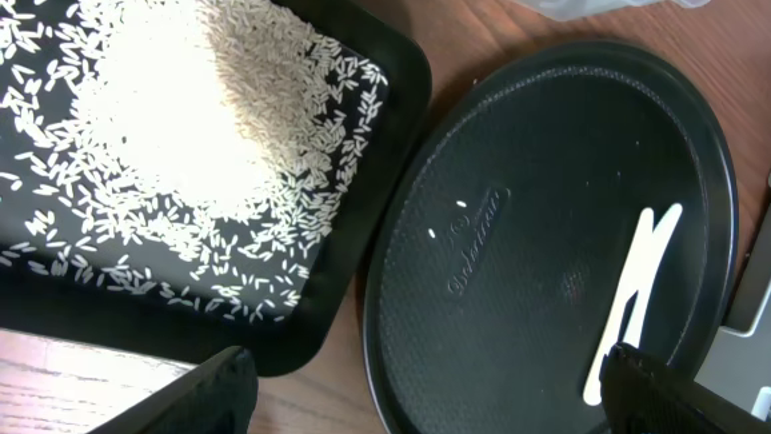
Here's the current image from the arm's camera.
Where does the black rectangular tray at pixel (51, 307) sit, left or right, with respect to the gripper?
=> Left.
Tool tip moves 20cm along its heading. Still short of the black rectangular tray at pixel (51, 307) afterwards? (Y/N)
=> N.
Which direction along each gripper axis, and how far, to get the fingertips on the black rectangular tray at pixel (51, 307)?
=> Left: 17.4cm, down: 5.4cm and forward: 8.8cm.
